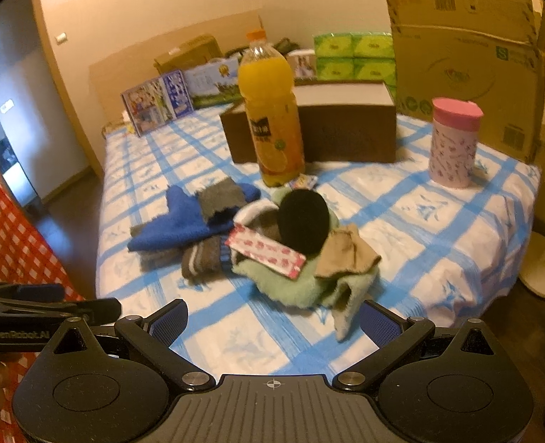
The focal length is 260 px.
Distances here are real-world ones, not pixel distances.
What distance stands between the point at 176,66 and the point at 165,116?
67.1cm

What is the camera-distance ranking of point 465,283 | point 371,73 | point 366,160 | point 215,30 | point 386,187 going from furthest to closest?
point 215,30 > point 371,73 > point 366,160 > point 386,187 > point 465,283

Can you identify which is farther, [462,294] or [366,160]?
[366,160]

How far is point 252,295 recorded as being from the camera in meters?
0.299

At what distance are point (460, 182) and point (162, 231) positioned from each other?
1.581 ft

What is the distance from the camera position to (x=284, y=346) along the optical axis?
24.1cm

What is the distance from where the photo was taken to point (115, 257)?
1.330 ft

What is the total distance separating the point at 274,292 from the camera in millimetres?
271

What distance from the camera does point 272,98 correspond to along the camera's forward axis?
14.78 inches

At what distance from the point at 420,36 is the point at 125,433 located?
75.8cm

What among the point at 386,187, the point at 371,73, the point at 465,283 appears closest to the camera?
the point at 465,283

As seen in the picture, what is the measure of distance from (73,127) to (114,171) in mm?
1219

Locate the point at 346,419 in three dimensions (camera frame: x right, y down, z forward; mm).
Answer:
(15, 40, 41)

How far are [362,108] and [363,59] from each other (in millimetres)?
383

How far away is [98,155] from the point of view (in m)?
1.597

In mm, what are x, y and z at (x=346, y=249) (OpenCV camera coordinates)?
(72, 26, 248)

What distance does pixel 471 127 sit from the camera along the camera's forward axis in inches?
11.92

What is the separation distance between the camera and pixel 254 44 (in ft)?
1.128

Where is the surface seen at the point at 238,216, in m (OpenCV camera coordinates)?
(-0.045, -0.007, 0.350)

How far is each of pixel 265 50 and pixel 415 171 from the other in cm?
32.7

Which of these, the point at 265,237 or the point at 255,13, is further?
the point at 255,13

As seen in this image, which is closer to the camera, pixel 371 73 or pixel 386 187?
pixel 386 187

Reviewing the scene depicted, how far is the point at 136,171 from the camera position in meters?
0.699
